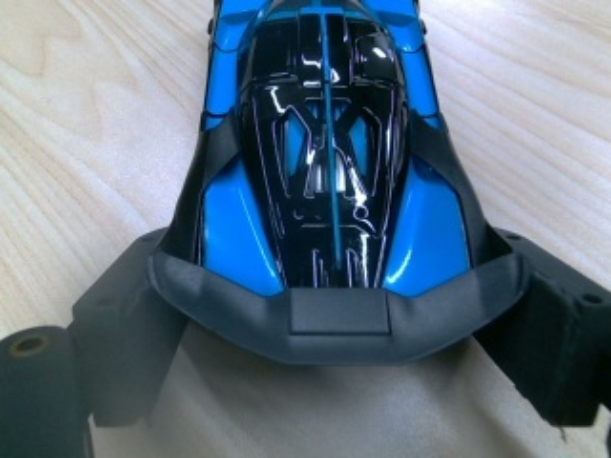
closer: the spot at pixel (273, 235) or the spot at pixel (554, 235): spot at pixel (273, 235)
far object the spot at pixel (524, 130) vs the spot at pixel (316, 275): spot at pixel (524, 130)
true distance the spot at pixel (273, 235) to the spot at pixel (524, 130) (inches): 4.1
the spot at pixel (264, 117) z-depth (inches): 3.3
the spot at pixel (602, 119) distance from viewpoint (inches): 5.5
